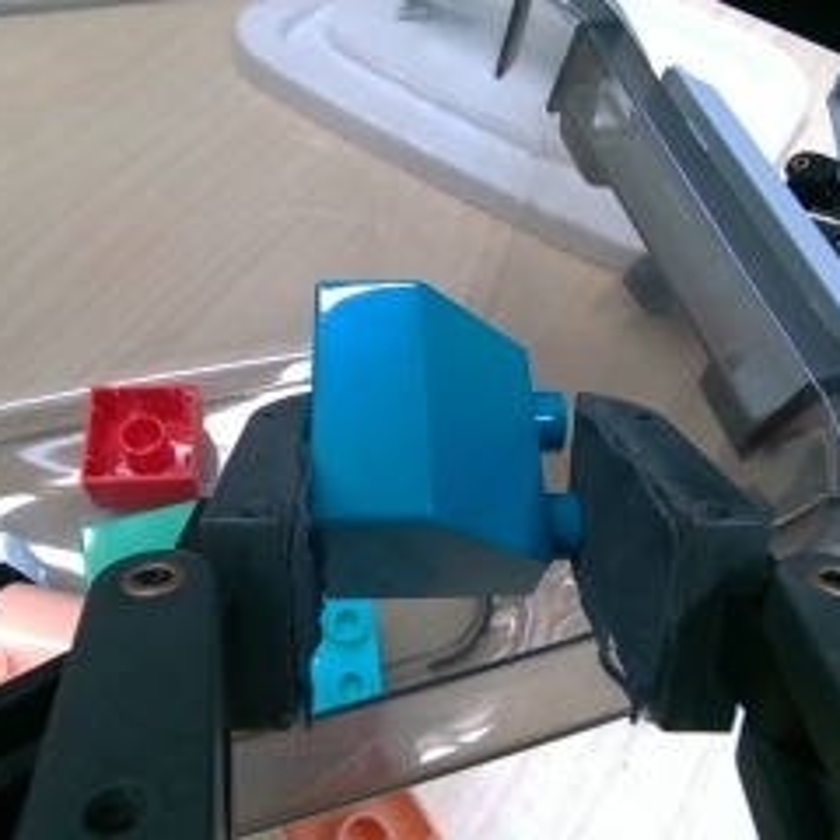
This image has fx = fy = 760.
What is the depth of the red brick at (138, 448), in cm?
21.7
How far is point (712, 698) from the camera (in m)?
0.074
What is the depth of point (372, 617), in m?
0.210
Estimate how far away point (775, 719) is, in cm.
6.6
